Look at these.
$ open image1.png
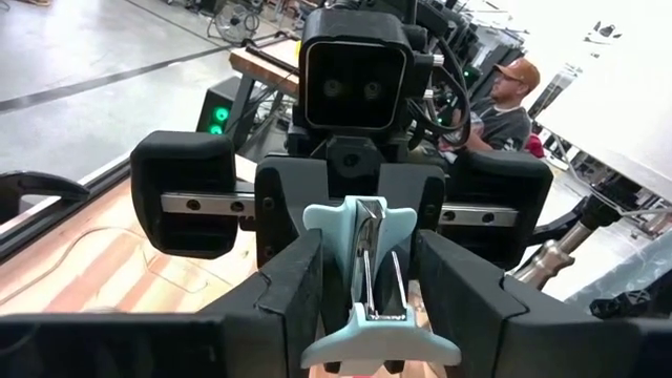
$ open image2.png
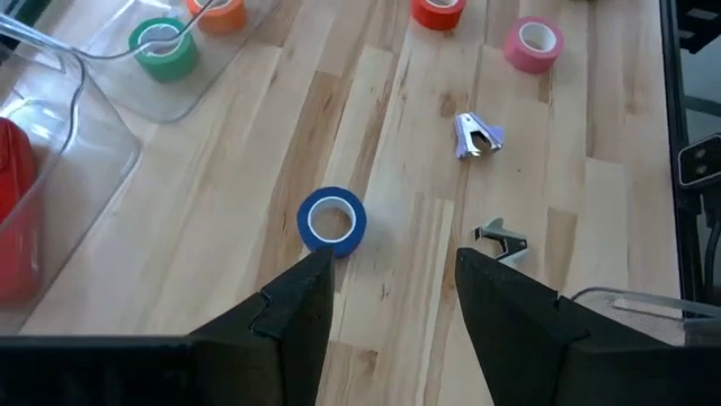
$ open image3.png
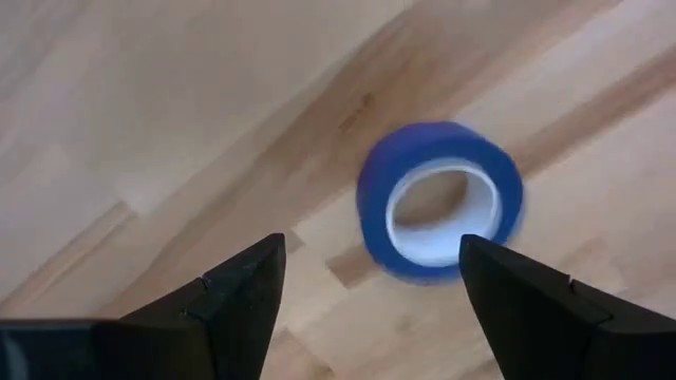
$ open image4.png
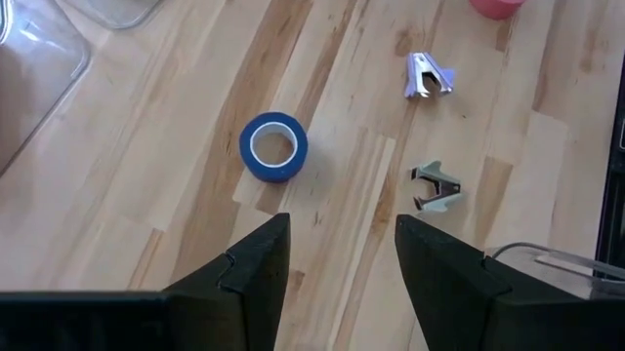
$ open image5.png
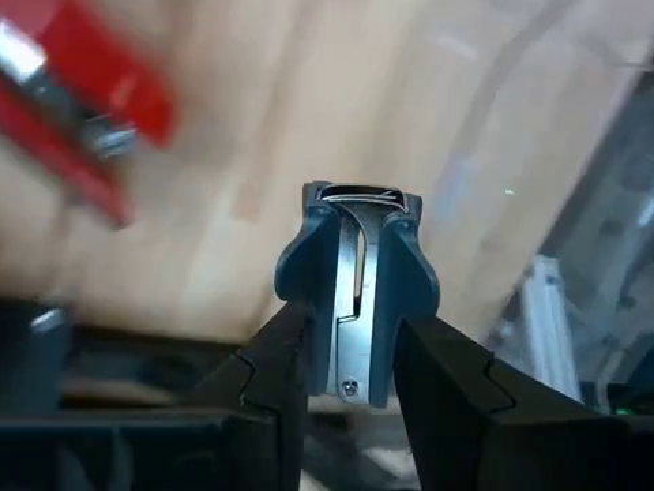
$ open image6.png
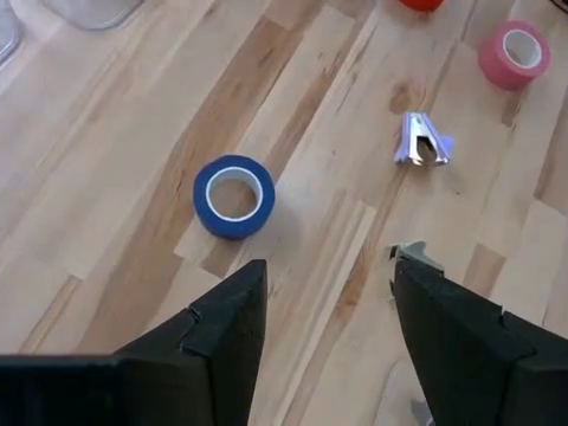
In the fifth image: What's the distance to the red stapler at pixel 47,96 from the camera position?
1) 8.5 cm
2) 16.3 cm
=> 2
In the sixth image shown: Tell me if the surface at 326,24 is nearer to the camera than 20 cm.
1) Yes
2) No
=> 2
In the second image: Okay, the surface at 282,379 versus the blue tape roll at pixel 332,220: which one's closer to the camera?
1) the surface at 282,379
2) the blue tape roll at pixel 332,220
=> 1
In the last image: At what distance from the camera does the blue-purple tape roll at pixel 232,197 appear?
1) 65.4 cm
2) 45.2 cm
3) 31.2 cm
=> 3
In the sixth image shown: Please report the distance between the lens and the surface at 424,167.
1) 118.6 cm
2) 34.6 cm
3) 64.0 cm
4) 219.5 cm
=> 2
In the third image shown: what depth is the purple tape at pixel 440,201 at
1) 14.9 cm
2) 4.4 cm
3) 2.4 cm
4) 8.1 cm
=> 1
